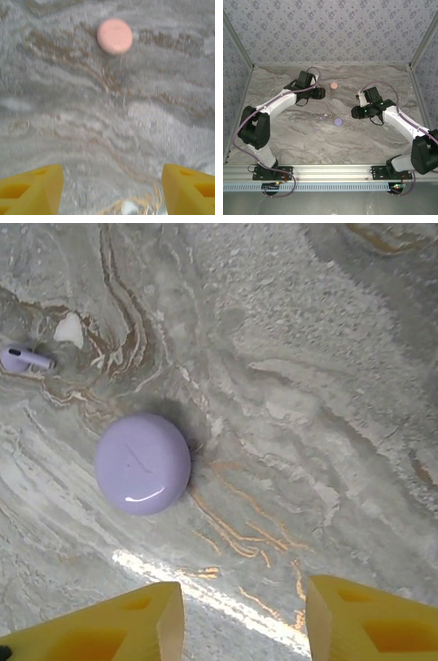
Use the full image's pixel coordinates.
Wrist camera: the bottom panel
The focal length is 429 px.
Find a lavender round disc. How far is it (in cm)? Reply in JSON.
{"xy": [143, 463], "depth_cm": 19.6}
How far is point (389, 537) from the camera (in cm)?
17.8
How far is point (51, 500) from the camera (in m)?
0.24
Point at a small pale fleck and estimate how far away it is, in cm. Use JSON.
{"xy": [69, 332], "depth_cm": 23.8}
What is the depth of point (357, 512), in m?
0.18
